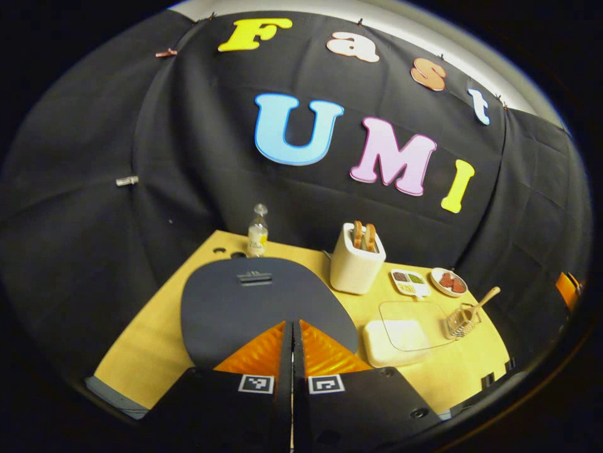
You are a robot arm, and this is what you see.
- point (x=122, y=243) depth (from camera): 59.7 centimetres
- point (x=343, y=263) camera distance: 55.5 centimetres
- point (x=392, y=173) camera distance: 73.7 centimetres
- distance camera to point (x=309, y=84): 59.6 centimetres
